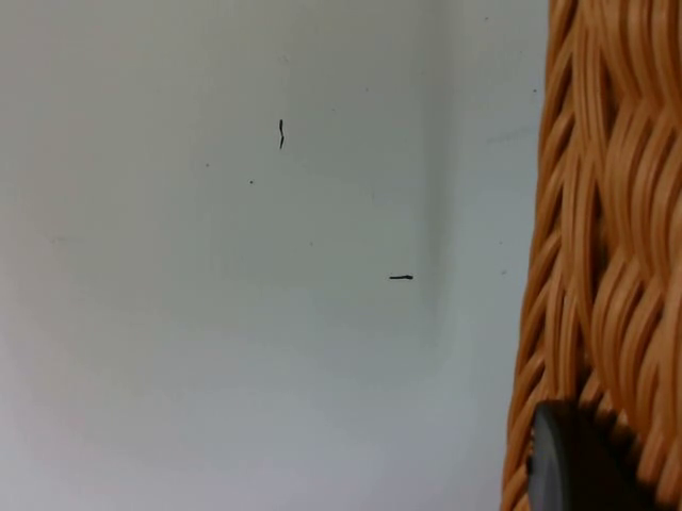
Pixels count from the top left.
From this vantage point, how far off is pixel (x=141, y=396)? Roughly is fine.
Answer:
About 31 centimeters.
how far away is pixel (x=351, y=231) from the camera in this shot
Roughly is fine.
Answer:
About 34 centimeters.
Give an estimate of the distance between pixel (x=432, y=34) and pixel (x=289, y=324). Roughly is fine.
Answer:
About 16 centimeters.
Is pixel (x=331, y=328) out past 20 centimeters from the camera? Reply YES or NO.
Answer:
YES.
